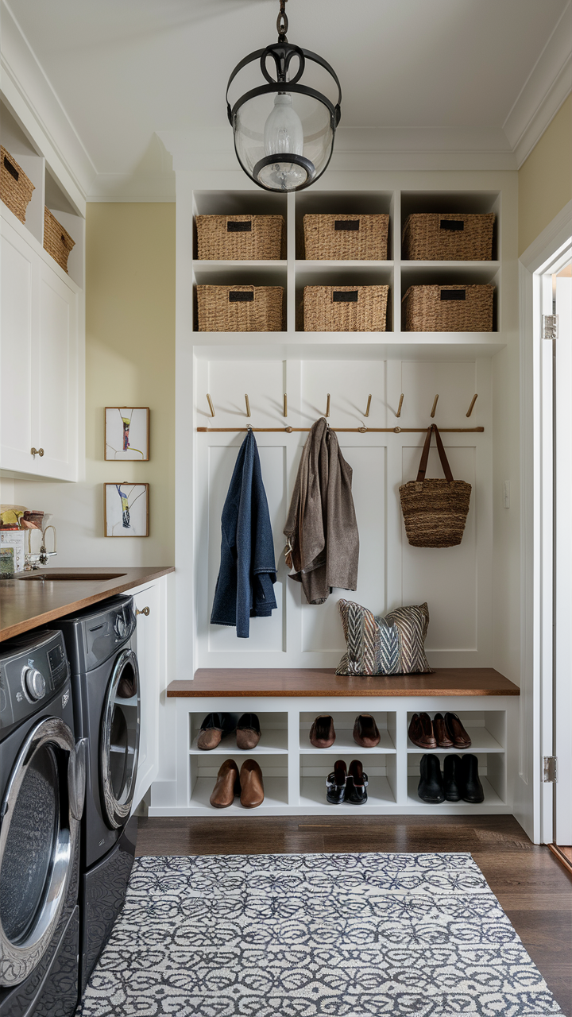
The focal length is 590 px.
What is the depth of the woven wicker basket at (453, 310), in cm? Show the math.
Edges: (401, 307), (493, 307)
Real size across the view: about 38.6 cm
Size in pixels = 493 - 401 = 92 px
Depth = focal length * real size / size in pixels = 590 * 38.6 / 92 = 247.5 cm
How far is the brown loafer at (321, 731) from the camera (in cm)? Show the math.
Edges: (322, 715), (322, 748)
Real size across the view: about 13.3 cm
Size in pixels = 748 - 715 = 33 px
Depth = focal length * real size / size in pixels = 590 * 13.3 / 33 = 237.8 cm
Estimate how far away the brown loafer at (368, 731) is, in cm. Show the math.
Edges: (366, 714), (366, 747)
Real size across the view: about 13.8 cm
Size in pixels = 747 - 714 = 33 px
Depth = focal length * real size / size in pixels = 590 * 13.8 / 33 = 246.7 cm
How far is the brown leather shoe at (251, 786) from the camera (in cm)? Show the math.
Edges: (251, 758), (251, 807)
Real size across the view: about 19.7 cm
Size in pixels = 807 - 758 = 49 px
Depth = focal length * real size / size in pixels = 590 * 19.7 / 49 = 237.2 cm
